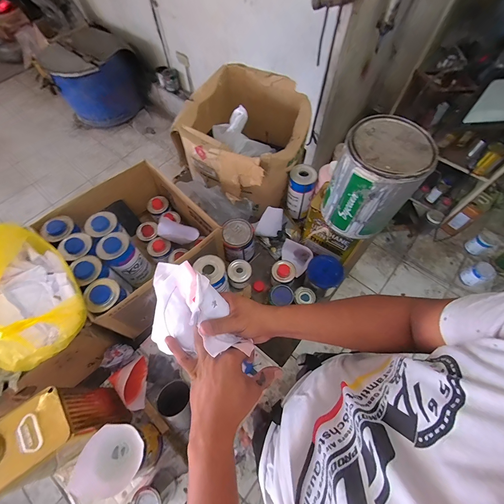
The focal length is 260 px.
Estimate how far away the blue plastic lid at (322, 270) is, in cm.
75.4
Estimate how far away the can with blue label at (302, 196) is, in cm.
86.2
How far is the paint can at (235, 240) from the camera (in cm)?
84.3
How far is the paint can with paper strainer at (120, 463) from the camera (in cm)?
56.7
